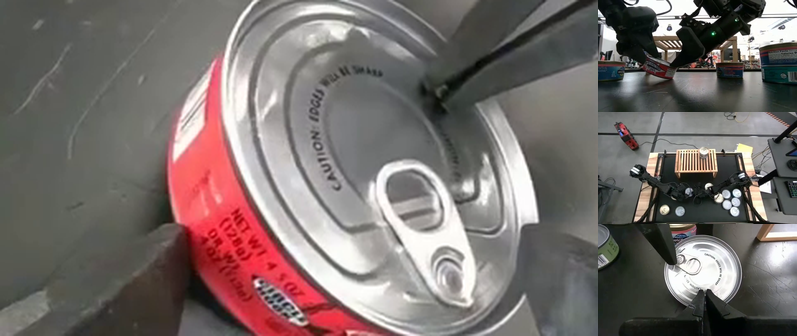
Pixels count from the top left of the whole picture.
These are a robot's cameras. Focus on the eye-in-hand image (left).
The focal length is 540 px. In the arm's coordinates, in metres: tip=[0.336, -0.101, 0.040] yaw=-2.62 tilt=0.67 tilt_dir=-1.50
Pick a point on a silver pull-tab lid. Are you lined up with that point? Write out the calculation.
Silver pull-tab lid: at (352, 181)
Going straight down, the gripper lands at: (358, 245)
Offset right in the image: about 0.001 m
Offset up in the image: about 0.013 m
Image right, in the arm's axes = (cos(yaw), sin(yaw)) = (cos(-2.62), sin(-2.62)) = (-0.867, -0.498)
Image up, in the arm's axes = (-sin(yaw), cos(yaw)) = (0.498, -0.867)
Move = offset right * image right + offset up * image up = 0.001 * (-0.867, -0.498) + 0.013 * (0.498, -0.867) = (0.006, -0.012) m
New position = tip + move = (0.336, -0.101) + (0.006, -0.012) = (0.342, -0.113) m
Length of the move = sqrt(0.006^2 + (-0.012)^2) = 0.013 m
Lined up (within 0.02 m)? 0.013 < 0.02, so yes
